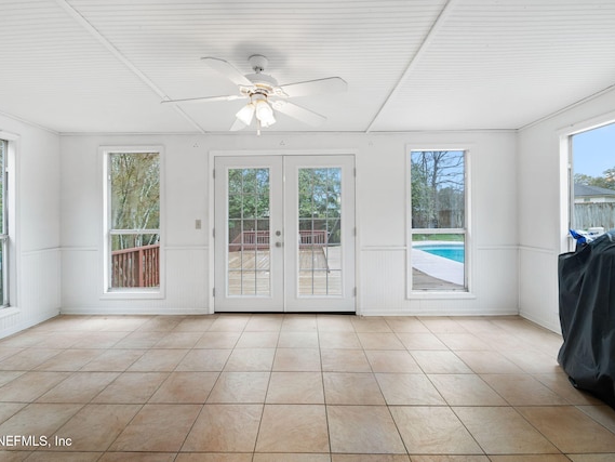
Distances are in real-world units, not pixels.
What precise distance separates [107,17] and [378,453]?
2937 millimetres

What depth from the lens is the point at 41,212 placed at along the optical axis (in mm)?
3723

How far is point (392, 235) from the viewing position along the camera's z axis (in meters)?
4.08

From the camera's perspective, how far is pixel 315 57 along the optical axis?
2.23 meters

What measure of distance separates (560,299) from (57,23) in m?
4.12

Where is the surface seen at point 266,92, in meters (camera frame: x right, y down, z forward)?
(-0.31, -1.03, 2.25)

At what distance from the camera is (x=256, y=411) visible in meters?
2.00

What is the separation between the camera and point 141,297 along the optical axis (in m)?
4.01

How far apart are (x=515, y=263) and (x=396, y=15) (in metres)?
3.60

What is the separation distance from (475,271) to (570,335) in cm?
168

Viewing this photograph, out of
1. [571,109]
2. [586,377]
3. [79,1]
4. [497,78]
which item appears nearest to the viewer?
[79,1]

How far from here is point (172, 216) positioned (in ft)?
13.2

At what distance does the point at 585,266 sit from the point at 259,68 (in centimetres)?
284

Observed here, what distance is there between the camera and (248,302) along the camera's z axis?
13.4 ft

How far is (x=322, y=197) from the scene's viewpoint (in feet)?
13.4

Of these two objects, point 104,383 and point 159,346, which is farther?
point 159,346

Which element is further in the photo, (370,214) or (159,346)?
(370,214)

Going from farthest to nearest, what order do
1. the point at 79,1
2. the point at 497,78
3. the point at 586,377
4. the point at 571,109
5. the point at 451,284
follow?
the point at 451,284, the point at 571,109, the point at 497,78, the point at 586,377, the point at 79,1

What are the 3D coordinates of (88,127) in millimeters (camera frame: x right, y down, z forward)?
(-2742, -1294, 3711)

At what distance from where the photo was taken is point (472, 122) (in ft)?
12.4

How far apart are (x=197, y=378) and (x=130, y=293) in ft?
7.33

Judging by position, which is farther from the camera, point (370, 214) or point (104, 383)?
point (370, 214)

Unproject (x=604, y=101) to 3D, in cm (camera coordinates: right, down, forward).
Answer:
(277, -121, 293)
